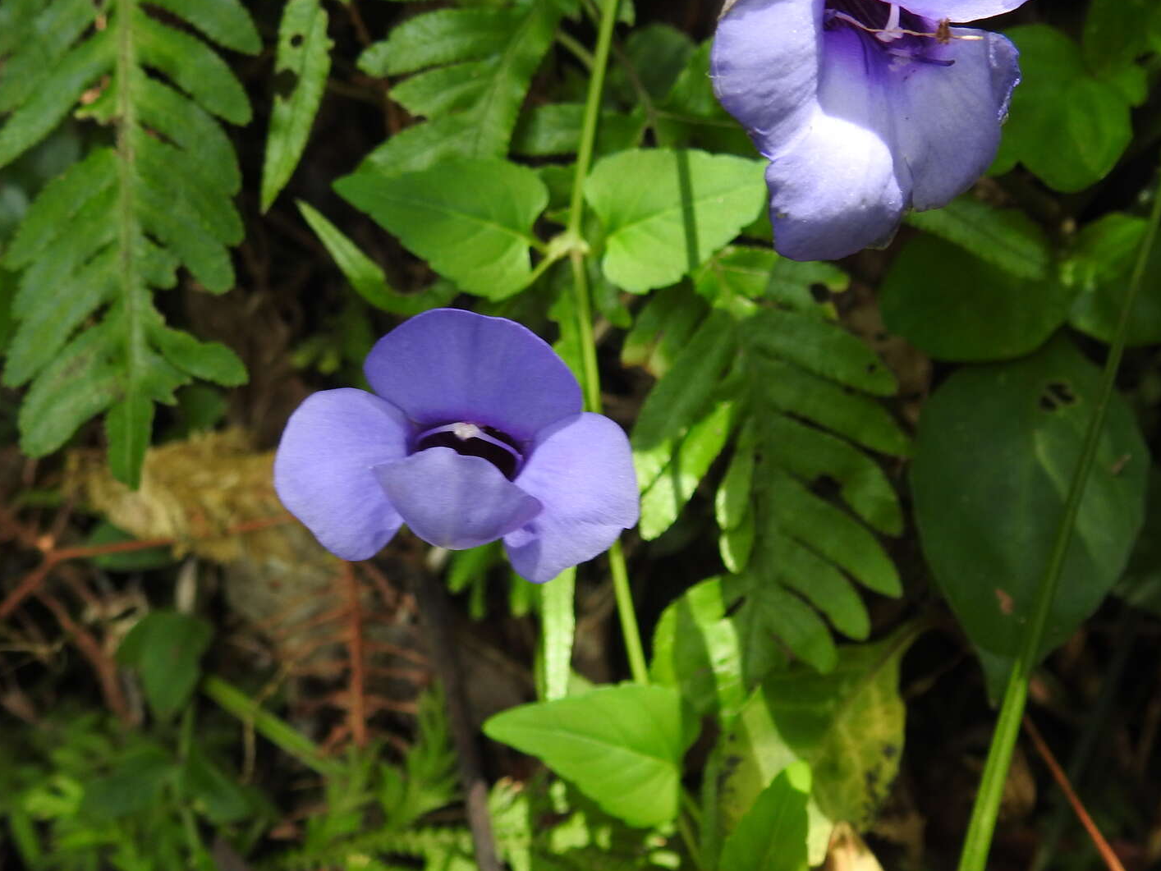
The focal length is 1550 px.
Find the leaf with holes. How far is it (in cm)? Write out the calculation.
Position in the image: (1021, 494)
Edge pixels: (995, 692), (1039, 353)
Size in the image = √((1039 - 995)² + (692 - 353)²) = 342 px
Physical size ≈ 3.4 cm
Depth = focal length · physical size / size in the image = 1550 · 3.4 / 342 = 15.4 cm
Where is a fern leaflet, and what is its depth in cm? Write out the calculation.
Position in the image: (774, 448)
Edge pixels: (721, 254), (825, 667)
Size in the image = √((825 - 721)² + (667 - 254)²) = 426 px
Physical size ≈ 4.3 cm
Depth = focal length · physical size / size in the image = 1550 · 4.3 / 426 = 15.6 cm
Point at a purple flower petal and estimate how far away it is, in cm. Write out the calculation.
Position in the image: (840, 161)
Edge pixels: (820, 260), (864, 40)
Size in the image = √((864 - 820)² + (260 - 40)²) = 224 px
Physical size ≈ 1.8 cm
Depth = focal length · physical size / size in the image = 1550 · 1.8 / 224 = 12.5 cm
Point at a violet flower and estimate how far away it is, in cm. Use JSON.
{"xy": [880, 57], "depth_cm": 12.5}
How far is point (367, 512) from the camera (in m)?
0.129
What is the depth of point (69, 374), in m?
0.162
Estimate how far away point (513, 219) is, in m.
0.147
